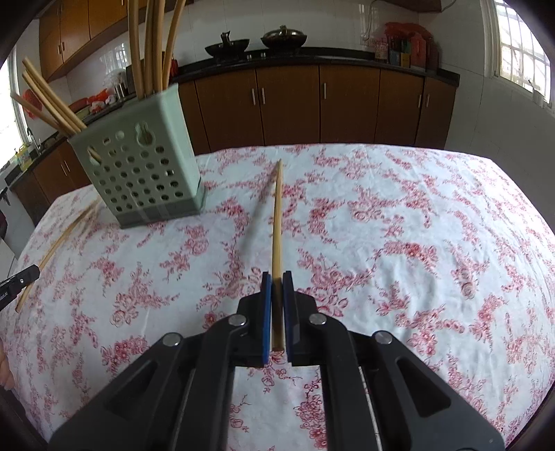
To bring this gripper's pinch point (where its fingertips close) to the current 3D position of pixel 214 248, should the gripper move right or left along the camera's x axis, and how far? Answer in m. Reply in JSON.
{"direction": "left", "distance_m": 0.059}

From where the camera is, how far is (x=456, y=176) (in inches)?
10.28

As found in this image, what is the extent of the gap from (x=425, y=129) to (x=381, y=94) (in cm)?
48.2

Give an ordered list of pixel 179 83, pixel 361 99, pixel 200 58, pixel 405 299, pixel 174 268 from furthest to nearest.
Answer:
pixel 200 58, pixel 361 99, pixel 179 83, pixel 174 268, pixel 405 299

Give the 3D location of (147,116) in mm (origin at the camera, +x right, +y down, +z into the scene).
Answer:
(-111, -95, 141)

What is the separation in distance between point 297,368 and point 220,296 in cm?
8.0

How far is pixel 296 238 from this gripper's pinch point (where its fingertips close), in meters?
0.073

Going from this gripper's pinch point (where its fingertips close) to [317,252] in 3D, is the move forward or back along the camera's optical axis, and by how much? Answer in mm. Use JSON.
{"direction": "forward", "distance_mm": 53}

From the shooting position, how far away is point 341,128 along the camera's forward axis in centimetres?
126.0

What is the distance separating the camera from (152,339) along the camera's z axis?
13.0cm

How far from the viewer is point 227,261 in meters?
0.183

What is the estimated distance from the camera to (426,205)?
216mm

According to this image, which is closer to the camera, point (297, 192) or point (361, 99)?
point (297, 192)

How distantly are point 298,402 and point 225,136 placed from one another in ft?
4.585

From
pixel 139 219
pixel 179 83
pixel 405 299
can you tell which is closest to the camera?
pixel 405 299

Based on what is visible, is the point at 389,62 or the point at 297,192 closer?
the point at 297,192

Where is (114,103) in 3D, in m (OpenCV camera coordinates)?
(-1.291, -0.977, 1.114)

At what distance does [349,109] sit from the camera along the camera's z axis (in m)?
1.158

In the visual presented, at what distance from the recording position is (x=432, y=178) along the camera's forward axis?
0.844 ft

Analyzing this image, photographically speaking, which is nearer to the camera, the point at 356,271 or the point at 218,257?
the point at 356,271

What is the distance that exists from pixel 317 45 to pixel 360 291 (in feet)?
6.110

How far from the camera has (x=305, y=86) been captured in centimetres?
105.4

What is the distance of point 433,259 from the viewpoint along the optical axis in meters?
0.161

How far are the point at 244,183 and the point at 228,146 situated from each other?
118.8 cm

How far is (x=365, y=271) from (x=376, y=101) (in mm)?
1392

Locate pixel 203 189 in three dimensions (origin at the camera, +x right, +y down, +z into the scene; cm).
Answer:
(-9.0, -4.5, 24.9)

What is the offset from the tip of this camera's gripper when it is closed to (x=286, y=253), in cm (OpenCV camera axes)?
(0.8, -1.3, 5.5)
